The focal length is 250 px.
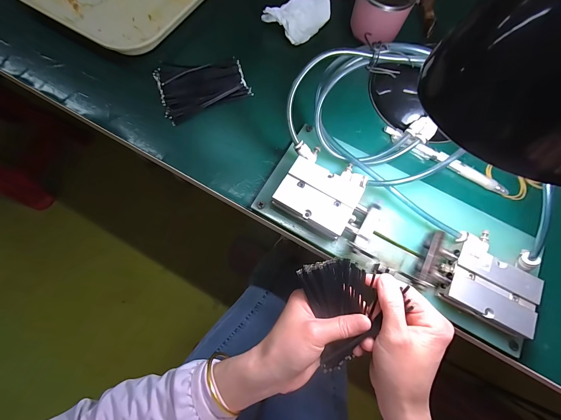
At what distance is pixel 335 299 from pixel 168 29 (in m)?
0.390

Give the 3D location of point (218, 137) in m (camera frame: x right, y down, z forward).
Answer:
(-0.070, -0.083, 0.291)

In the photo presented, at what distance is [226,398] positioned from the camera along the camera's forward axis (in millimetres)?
236

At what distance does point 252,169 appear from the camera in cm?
28.3

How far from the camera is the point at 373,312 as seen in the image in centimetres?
22.9

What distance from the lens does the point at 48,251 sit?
1184 mm

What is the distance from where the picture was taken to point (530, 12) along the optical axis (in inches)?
4.22

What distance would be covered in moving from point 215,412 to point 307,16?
46.3 cm

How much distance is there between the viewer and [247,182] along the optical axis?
0.279 meters

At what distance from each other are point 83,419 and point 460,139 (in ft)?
1.267

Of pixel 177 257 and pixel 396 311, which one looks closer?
pixel 396 311

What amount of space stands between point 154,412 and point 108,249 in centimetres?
128.9

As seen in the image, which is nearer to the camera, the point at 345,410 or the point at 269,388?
the point at 269,388

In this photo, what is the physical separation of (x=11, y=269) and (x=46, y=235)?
0.231 m

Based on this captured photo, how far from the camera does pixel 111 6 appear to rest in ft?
1.132

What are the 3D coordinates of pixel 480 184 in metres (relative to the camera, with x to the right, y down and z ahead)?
(0.224, -0.029, 0.285)

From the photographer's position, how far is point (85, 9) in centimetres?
34.0

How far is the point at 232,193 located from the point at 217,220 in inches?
29.34

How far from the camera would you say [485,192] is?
0.286 meters

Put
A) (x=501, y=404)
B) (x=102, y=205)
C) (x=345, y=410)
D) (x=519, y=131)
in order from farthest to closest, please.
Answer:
1. (x=102, y=205)
2. (x=501, y=404)
3. (x=345, y=410)
4. (x=519, y=131)

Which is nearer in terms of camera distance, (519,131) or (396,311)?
(519,131)

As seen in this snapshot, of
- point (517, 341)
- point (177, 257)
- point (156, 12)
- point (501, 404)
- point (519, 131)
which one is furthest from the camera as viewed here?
point (177, 257)

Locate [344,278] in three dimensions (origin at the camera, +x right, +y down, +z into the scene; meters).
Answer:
(0.060, 0.065, 0.242)
